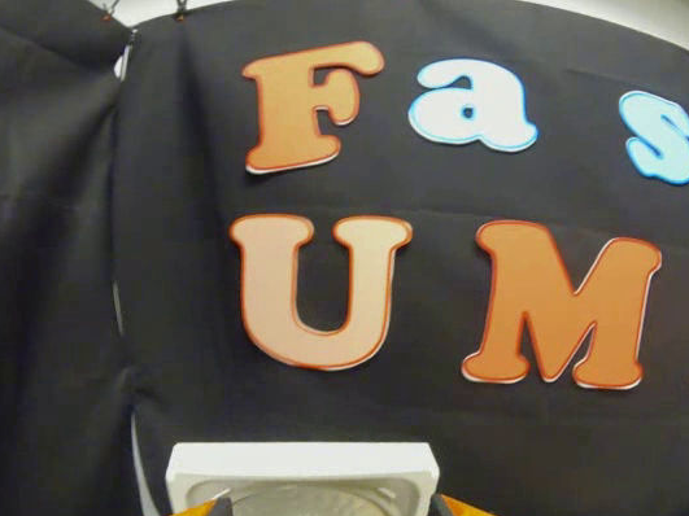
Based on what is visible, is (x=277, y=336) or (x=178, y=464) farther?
(x=277, y=336)

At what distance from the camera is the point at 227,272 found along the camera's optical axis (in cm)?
80.9

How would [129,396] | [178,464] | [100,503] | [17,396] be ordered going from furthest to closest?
[129,396], [100,503], [17,396], [178,464]

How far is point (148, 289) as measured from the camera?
2.702ft

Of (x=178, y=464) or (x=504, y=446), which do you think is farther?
(x=504, y=446)

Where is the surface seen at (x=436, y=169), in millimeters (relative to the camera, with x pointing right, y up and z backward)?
(162, 184, -714)

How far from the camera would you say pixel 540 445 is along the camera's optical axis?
2.075 feet

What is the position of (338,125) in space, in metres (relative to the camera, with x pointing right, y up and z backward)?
(-0.010, 0.292, -0.762)

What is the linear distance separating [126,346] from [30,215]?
1.322 feet

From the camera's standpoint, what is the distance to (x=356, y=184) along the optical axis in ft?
2.428

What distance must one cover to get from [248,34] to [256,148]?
36.0 centimetres

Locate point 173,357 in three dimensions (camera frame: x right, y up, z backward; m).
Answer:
(-0.372, -0.233, -0.818)

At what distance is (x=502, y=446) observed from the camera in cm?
64.6

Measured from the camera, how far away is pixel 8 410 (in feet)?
1.573

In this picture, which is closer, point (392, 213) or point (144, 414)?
point (392, 213)

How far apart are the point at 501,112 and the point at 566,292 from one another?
1.284 feet

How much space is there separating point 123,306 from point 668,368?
1151 millimetres

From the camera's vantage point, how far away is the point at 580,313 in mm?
639

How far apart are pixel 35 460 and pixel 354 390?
62.9cm

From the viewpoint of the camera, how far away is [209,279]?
2.716 ft

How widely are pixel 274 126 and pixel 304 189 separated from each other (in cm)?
17.1

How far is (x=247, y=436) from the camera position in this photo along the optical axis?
2.571ft

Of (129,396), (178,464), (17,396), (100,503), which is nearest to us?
(178,464)
